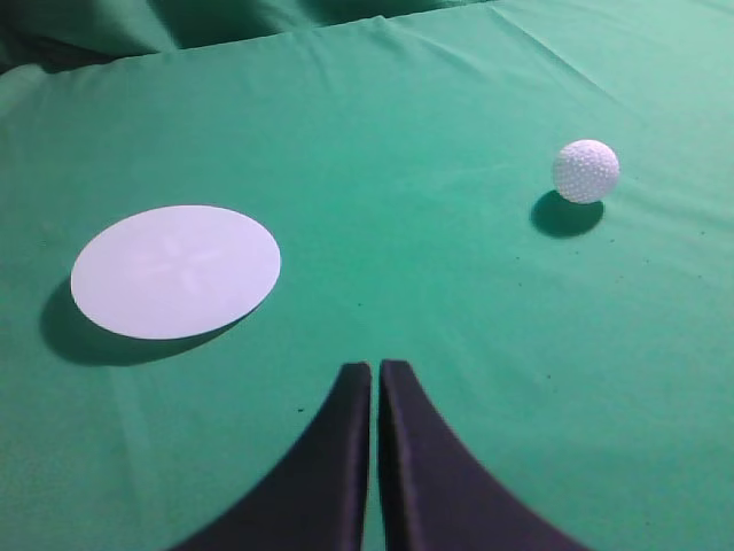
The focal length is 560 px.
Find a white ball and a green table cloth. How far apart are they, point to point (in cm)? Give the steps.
White ball: at (587, 165), depth ≈ 34.1 cm
Green table cloth: at (391, 146), depth ≈ 44.7 cm
Gap in the image plane ≈ 11.8 cm
Depth gap = 44.7 - 34.1 = 10.6 cm
Straight-line distance = √(gap in the image plane² + depth gap²) = √(11.8² + 10.6²) = 15.9 cm
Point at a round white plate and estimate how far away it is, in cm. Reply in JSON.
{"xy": [174, 272], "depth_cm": 33.5}
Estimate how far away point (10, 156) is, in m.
0.477
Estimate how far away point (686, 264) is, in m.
0.320
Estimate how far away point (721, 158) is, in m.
0.397
